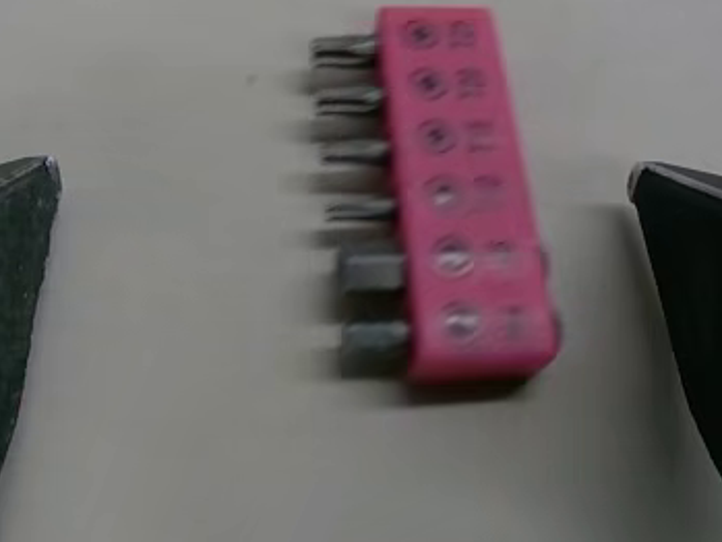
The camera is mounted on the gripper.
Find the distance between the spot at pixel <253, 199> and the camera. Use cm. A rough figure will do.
10 cm.
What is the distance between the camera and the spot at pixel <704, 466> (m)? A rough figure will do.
0.09 m.
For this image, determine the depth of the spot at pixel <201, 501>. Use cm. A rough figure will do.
9 cm.
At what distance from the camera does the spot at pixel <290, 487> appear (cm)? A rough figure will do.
9 cm.
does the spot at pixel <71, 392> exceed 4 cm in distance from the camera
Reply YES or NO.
YES.
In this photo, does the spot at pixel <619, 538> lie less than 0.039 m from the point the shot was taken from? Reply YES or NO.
NO.
